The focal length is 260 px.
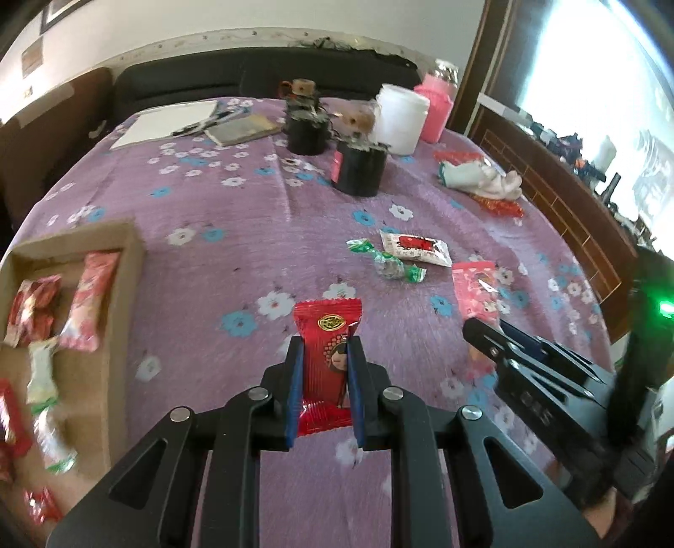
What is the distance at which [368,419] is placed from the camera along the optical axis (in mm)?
67

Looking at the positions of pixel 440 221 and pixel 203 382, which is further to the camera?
pixel 440 221

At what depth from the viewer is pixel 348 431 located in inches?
5.40

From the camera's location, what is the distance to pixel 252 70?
3.158 ft

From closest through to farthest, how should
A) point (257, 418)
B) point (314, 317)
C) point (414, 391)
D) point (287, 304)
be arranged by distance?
1. point (257, 418)
2. point (314, 317)
3. point (414, 391)
4. point (287, 304)

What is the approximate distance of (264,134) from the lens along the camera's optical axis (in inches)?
13.93

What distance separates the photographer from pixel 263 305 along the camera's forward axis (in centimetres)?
18.2

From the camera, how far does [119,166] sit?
269 mm

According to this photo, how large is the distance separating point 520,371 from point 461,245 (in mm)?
197

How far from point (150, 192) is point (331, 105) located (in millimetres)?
285

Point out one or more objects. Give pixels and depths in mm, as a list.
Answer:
- red snack packet (325, 337): 113 mm
- purple floral tablecloth (261, 235): 221 mm
- notebook (239, 128): 351 mm

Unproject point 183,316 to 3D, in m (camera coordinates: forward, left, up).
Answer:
(0.164, 0.100, -0.028)

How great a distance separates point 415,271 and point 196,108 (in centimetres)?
51.8

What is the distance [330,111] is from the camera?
1.096ft

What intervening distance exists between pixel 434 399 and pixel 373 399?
0.112m

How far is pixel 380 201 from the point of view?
0.904ft

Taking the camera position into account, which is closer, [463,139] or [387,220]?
[387,220]

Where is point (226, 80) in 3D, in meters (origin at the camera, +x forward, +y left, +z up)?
(0.972, 0.497, 0.998)
